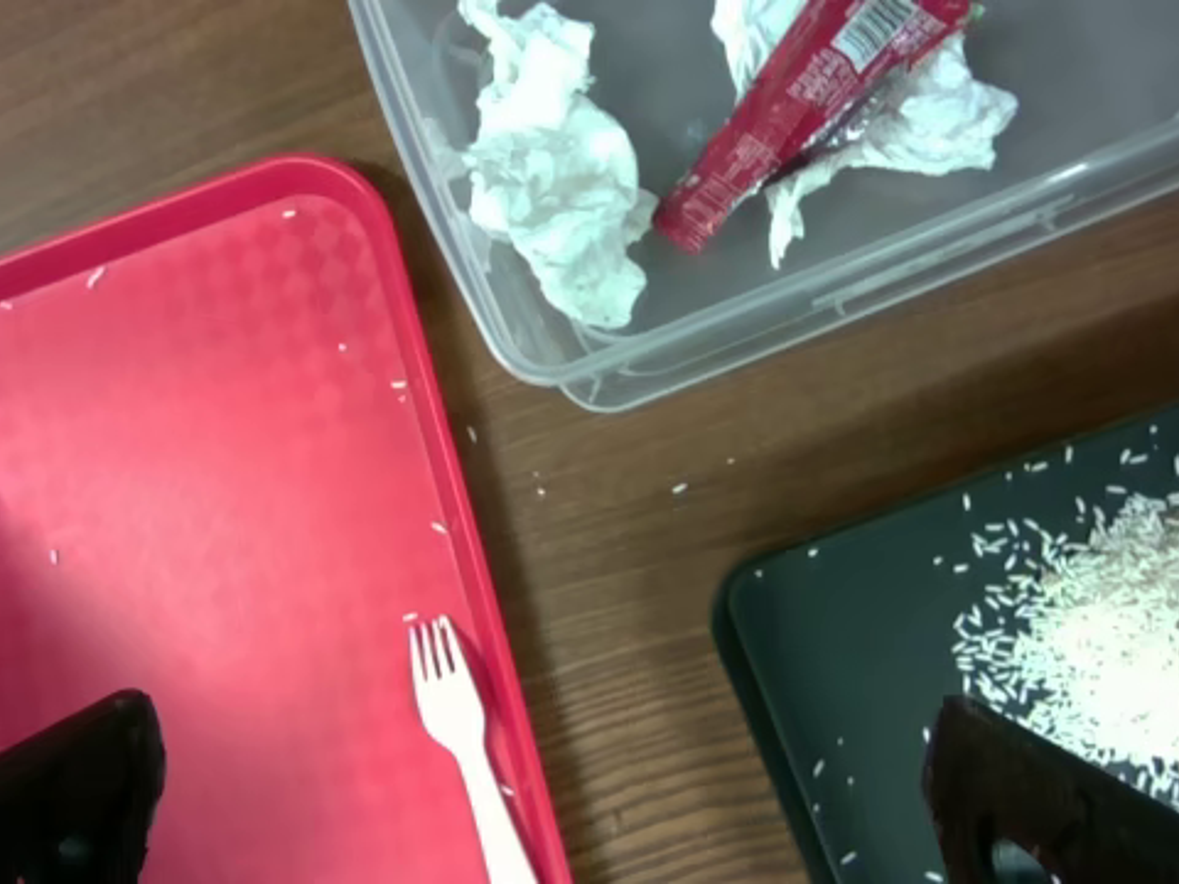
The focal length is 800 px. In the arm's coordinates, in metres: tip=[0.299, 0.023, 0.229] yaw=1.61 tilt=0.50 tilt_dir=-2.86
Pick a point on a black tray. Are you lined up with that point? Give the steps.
Black tray: pixel (836, 637)
Where the gripper would land: (621, 558)
Gap right in the picture ≈ 0.084 m
Gap up in the picture ≈ -0.029 m
Picture right, in the arm's axes = (cos(yaw), sin(yaw)) = (cos(1.61), sin(1.61)) = (-0.039, 0.999)
Picture up, in the arm's axes = (-sin(yaw), cos(yaw)) = (-0.999, -0.039)
Move = gap right × picture right + gap up × picture up = 0.084 × (-0.039, 0.999) + (-0.029) × (-0.999, -0.039) = (0.026, 0.085) m
New position = tip + move = (0.299, 0.023) + (0.026, 0.085) = (0.325, 0.108) m
Distance to move = √(0.026² + 0.085²) = 0.089 m
Lined up (within 0.02 m)? 0.089 ≥ 0.02, so no
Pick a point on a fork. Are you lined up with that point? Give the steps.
Fork: pixel (443, 683)
Where the gripper would land: (621, 558)
Gap right in the picture ≈ -0.074 m
Gap up in the picture ≈ -0.052 m
Picture right, in the arm's axes = (cos(yaw), sin(yaw)) = (cos(1.61), sin(1.61)) = (-0.039, 0.999)
Picture up, in the arm's axes = (-sin(yaw), cos(yaw)) = (-0.999, -0.039)
Move = gap right × picture right + gap up × picture up = -0.074 × (-0.039, 0.999) + (-0.052) × (-0.999, -0.039) = (0.055, -0.072) m
New position = tip + move = (0.299, 0.023) + (0.055, -0.072) = (0.354, -0.049) m
Distance to move = √(0.055² + (-0.072)²) = 0.091 m
Lined up (within 0.02 m)? 0.091 ≥ 0.02, so no
